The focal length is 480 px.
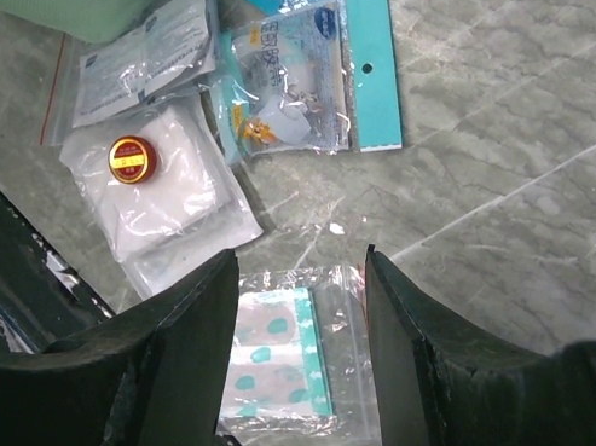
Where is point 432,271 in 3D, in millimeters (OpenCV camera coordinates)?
(64, 23, 226)

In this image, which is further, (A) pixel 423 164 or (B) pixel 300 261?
(B) pixel 300 261

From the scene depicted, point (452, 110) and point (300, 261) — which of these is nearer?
point (452, 110)

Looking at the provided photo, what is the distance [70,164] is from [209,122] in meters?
0.093

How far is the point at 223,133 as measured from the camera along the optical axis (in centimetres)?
24.2

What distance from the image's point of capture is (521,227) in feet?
0.686

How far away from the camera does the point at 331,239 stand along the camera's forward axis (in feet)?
0.796

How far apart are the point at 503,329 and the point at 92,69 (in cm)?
26.1

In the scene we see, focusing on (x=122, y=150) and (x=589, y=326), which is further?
(x=122, y=150)

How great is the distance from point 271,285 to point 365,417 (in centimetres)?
8.3

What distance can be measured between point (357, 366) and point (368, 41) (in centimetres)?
16.1

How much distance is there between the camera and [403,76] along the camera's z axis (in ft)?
0.725

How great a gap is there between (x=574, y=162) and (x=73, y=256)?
0.287 metres

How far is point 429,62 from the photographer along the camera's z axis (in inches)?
8.50

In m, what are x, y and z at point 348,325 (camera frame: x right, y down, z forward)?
(0.026, 0.052, 0.244)

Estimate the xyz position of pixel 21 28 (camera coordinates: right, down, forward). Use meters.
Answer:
(-0.178, -0.125, 0.304)

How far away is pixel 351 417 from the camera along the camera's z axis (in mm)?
248

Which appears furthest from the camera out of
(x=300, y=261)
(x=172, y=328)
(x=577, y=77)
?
(x=300, y=261)

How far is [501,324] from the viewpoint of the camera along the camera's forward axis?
217 mm

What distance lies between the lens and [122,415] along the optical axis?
65 millimetres

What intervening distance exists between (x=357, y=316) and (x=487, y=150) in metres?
0.102

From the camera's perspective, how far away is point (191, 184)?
0.249 metres

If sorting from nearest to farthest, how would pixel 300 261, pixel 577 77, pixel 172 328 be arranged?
pixel 172 328 → pixel 577 77 → pixel 300 261
